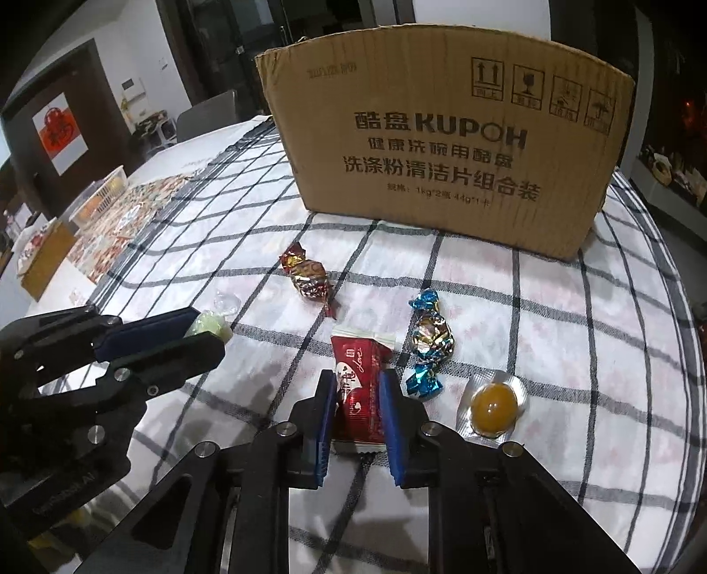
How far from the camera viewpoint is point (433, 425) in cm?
7.8

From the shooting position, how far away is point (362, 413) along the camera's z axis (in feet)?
0.355

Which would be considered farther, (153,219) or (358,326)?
(153,219)

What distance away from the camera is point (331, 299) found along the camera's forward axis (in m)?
0.177

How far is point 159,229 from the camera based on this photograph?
0.301 m

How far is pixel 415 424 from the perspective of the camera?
82 millimetres

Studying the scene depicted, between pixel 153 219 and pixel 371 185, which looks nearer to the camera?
pixel 371 185

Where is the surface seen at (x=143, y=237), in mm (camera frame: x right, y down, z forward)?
(-316, -98, 303)

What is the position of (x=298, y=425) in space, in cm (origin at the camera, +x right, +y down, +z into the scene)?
(-1.9, 4.0, 8.2)

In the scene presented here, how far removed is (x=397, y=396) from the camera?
9.7cm

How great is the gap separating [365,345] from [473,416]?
2.52 inches

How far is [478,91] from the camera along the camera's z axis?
0.319 feet

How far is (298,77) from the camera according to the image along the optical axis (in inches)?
4.85

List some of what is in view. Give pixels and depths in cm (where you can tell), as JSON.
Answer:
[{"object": "blue-gold candy", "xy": [430, 340], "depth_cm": 13.4}, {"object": "white basket", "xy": [100, 197]}, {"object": "orange blister-packed sweet", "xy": [494, 406], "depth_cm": 11.0}, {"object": "red snack packet", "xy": [359, 384], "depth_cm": 11.4}, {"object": "patterned mat", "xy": [128, 230], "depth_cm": 34.9}, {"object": "red-gold candy", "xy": [307, 281], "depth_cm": 16.8}]

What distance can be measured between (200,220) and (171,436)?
0.817ft

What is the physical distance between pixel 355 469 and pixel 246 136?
61.7cm

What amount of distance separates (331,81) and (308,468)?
187 millimetres
